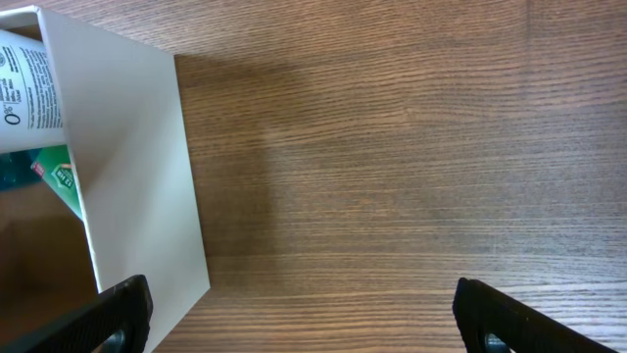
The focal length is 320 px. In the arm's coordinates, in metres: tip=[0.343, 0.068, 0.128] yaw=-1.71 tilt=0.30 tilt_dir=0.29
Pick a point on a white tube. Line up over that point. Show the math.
White tube: pixel (31, 126)
Where the gripper would land: (336, 194)
Gap right in the picture ≈ -0.136 m
Gap up in the picture ≈ 0.048 m
Picture right, in the arm's axes = (cos(yaw), sin(yaw)) = (cos(-1.71), sin(-1.71)) = (-0.139, -0.990)
Picture up, in the arm's axes = (-sin(yaw), cos(yaw)) = (0.990, -0.139)
Move = gap right × picture right + gap up × picture up = -0.136 × (-0.139, -0.990) + 0.048 × (0.990, -0.139) = (0.066, 0.128) m
New position = tip + move = (0.343, 0.068) + (0.066, 0.128) = (0.409, 0.196) m
Distance to move = √(0.066² + 0.128²) = 0.144 m
Lined up before moving (within 0.02 m)? 0.144 ≥ 0.02, so no
